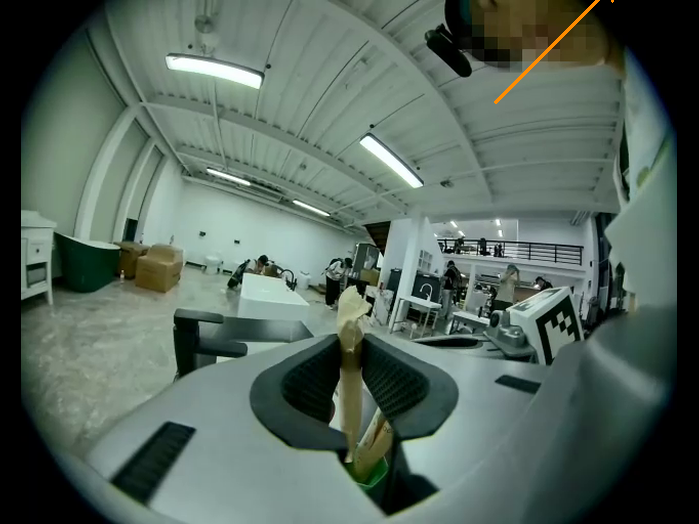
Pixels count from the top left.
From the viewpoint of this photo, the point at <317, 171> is 10.6 ft away.
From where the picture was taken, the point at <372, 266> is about 17.4 ft away.
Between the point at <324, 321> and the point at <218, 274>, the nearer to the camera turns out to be the point at <324, 321>.
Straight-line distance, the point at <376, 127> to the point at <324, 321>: 11.5 ft.
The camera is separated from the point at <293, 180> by 12.7 ft.
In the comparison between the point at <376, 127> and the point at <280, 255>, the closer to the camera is the point at <376, 127>.
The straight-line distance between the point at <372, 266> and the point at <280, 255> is 10.1 ft.
